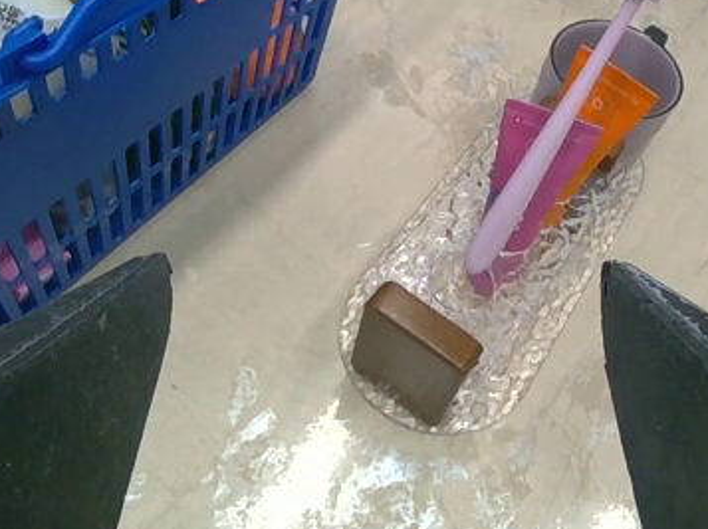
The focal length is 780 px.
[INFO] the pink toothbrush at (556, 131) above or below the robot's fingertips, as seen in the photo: above
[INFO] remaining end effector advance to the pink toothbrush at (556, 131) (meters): 0.15
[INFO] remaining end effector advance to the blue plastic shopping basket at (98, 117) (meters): 0.16
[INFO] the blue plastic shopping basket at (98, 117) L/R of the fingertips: left
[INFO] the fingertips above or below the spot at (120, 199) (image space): below
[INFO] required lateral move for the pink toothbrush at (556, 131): right
